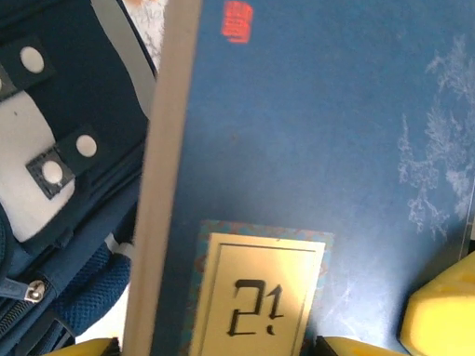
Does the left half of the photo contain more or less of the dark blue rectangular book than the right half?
Less.
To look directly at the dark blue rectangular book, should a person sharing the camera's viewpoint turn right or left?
Right.
